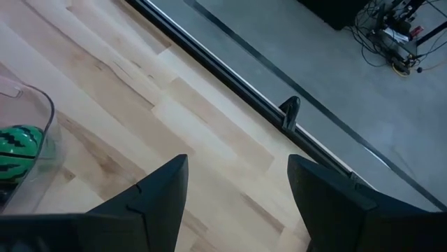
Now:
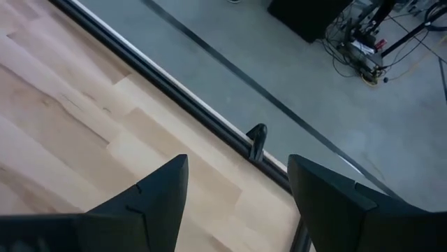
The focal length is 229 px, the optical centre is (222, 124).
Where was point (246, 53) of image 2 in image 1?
[271, 40]
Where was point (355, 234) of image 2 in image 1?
on the gripper
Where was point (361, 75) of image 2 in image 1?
[392, 64]
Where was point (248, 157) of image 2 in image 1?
[281, 127]
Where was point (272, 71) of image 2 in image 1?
[297, 59]
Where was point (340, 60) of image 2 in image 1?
[370, 49]
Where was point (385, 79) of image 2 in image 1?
[419, 69]
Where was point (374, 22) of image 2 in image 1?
[409, 7]
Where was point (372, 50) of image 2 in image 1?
[406, 38]
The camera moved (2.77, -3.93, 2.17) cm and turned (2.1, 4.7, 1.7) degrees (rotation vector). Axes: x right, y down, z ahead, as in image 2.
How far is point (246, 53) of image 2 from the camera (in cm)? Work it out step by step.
Match in image 1: (271, 40)
Lens distortion: small
Without the rotation = (271, 40) rotated by (-2.1, -4.7, -1.7) degrees = (249, 49)
Parallax in y = 49 - 53 = -4 px, too small to triangulate
Estimated depth ≈ 196.4 cm
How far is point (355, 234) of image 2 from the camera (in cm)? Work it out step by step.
Match in image 1: it moves with the camera, so can't triangulate
Estimated depth ≈ 6.3 cm
